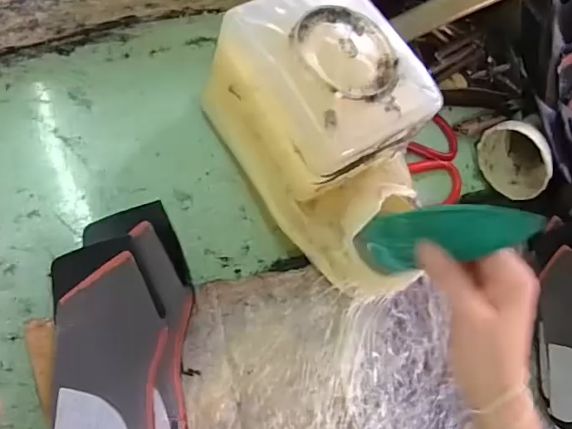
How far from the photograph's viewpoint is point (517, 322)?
0.969ft

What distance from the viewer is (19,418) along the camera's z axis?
32.7 cm

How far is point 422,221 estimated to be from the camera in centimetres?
33.4

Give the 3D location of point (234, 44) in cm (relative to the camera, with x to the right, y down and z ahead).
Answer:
(-2.7, -10.8, 31.5)

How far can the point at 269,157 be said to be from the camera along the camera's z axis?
1.160 feet

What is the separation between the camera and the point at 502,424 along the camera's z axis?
0.936ft

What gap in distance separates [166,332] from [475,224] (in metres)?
0.216

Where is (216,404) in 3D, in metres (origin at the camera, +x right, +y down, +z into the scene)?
(-0.047, 0.135, 0.349)

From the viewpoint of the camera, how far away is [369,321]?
15.68 inches

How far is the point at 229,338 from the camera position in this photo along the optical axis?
0.359 meters

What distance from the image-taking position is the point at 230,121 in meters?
0.375

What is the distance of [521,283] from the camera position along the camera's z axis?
11.78 inches

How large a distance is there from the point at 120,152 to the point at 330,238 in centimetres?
17.0

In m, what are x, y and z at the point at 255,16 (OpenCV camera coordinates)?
(-0.013, -0.123, 0.302)
